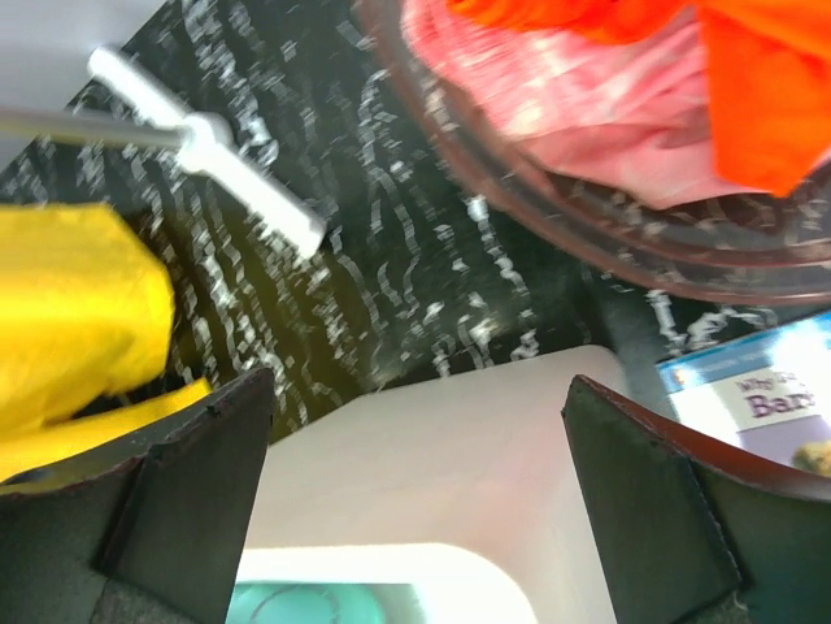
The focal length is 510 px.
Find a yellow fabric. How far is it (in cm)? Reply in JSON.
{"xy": [85, 293], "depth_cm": 50.3}
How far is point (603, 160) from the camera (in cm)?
34.1
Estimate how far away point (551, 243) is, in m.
0.405
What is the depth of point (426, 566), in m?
0.165
